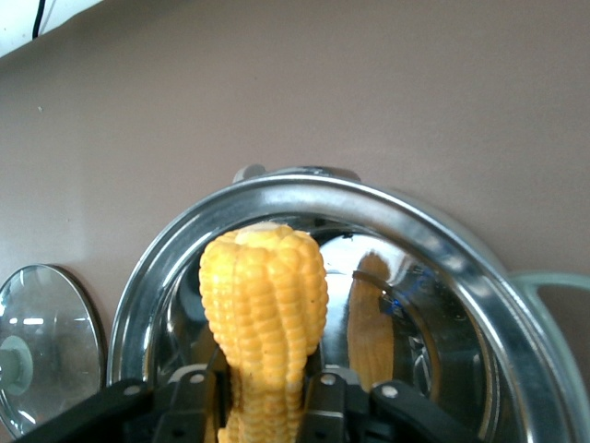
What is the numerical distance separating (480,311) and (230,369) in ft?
0.331

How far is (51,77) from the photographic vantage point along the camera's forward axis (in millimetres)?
481

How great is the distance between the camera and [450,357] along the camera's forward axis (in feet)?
0.657

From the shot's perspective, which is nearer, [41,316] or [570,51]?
[570,51]

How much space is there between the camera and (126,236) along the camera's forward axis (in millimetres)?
410

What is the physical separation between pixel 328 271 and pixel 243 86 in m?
0.238

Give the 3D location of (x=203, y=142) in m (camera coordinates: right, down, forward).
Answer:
(-0.097, -0.083, 0.367)

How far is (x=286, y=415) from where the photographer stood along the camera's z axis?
0.125 meters

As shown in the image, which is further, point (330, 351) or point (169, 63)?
point (169, 63)

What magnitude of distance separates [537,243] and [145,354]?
0.270 meters

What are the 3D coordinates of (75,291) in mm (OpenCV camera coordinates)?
(-276, 85, 440)

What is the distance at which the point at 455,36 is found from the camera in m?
0.269

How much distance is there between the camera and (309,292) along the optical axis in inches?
4.80

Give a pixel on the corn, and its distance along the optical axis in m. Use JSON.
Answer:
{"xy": [265, 323], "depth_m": 0.119}

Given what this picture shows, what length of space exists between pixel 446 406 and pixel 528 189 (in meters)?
0.155

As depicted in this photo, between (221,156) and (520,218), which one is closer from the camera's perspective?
(520,218)

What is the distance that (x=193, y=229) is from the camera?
0.668 ft

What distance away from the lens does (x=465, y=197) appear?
0.863 feet

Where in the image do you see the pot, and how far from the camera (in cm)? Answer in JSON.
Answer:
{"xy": [387, 212], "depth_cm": 15.8}
